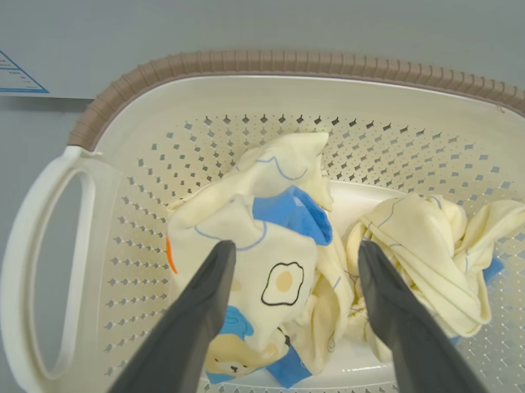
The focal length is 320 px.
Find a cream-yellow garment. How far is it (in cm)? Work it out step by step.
Location: (436, 245)
Opposite edges: (359, 220), (482, 268)
Size in pixels = sqrt((482 - 359)**2 + (268 - 220)**2) = 132 px
Physical size ~ 9.4 cm
Depth = focal length * physical size / size in pixels = 320 * 9.4 / 132 = 22.8 cm
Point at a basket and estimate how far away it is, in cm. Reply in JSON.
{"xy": [438, 131], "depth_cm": 20.5}
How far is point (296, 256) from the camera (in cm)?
18.2
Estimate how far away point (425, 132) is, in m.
0.207
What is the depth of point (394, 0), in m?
0.154
